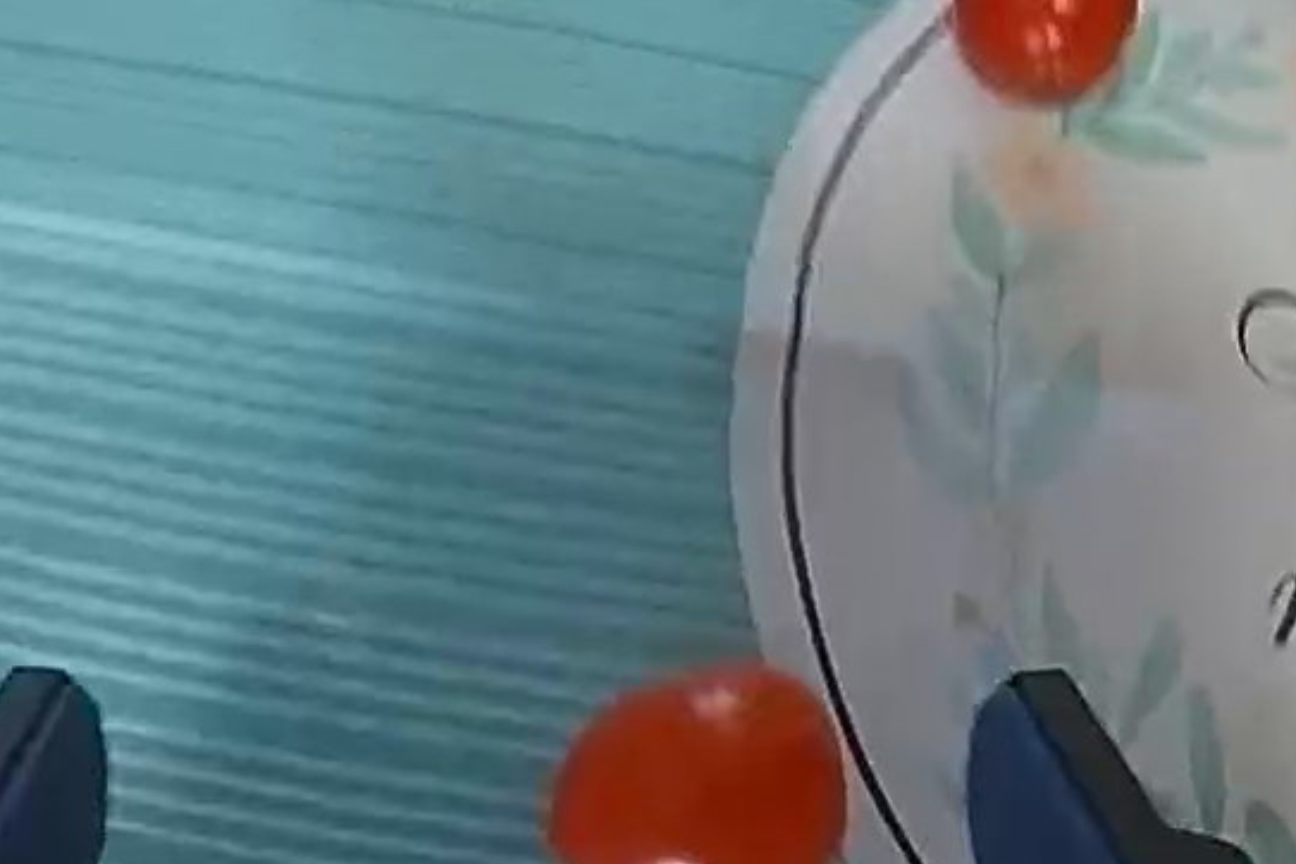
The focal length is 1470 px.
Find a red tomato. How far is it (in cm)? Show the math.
Location: (707, 784)
Endpoints: (552, 790), (843, 790)
Size in pixels = 843 − 552 = 291 px
Real size ≈ 2.9 cm
Distance from the camera = focal length × real size / size in pixels = 1470 × 2.9 / 291 = 14.6 cm
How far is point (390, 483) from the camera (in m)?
0.172
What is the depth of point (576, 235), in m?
0.188
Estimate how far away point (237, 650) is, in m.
0.161
